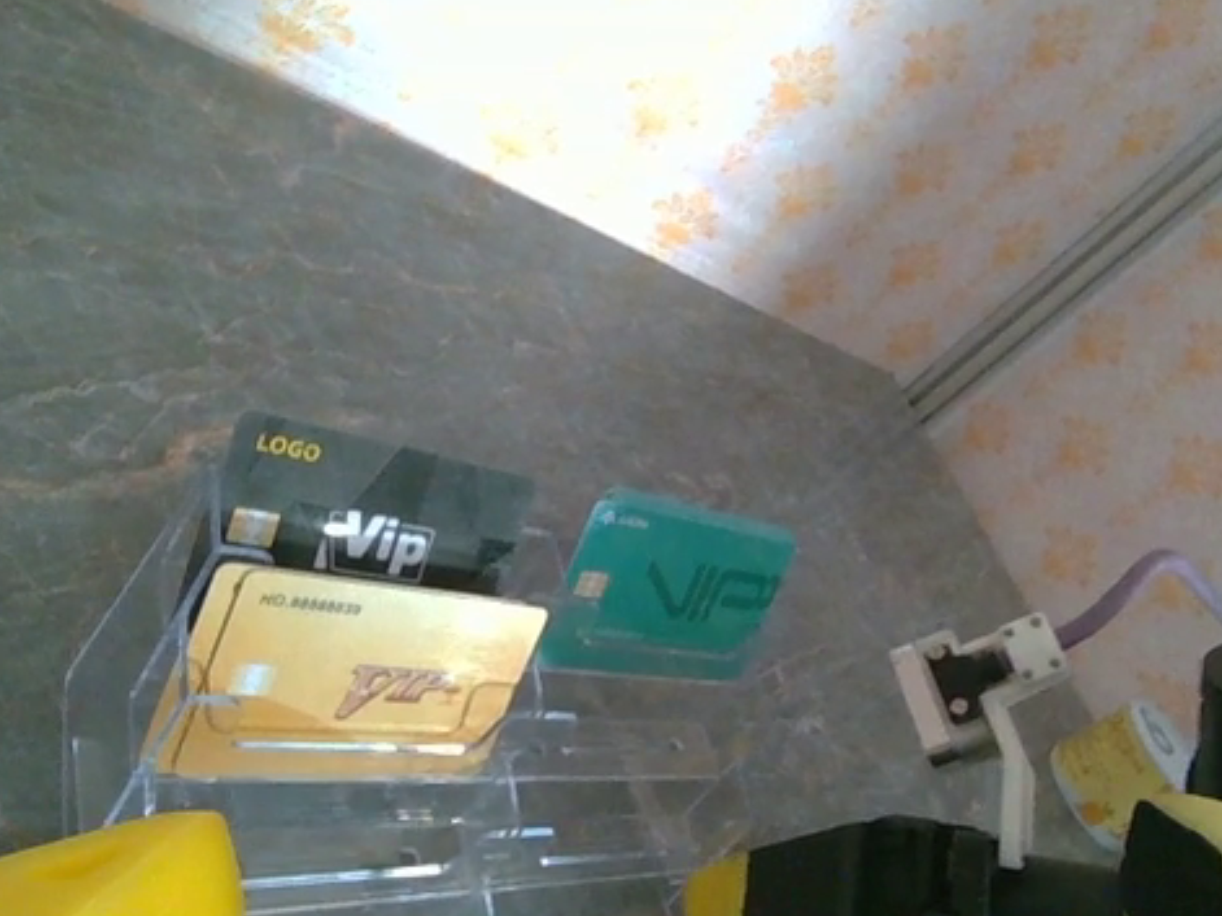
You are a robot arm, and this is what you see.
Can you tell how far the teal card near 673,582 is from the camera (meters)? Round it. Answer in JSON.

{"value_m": 0.33}

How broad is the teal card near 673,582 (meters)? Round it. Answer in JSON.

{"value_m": 0.06}

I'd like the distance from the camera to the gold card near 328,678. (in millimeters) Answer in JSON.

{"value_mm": 249}

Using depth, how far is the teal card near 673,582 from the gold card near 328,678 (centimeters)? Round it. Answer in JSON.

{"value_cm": 12}

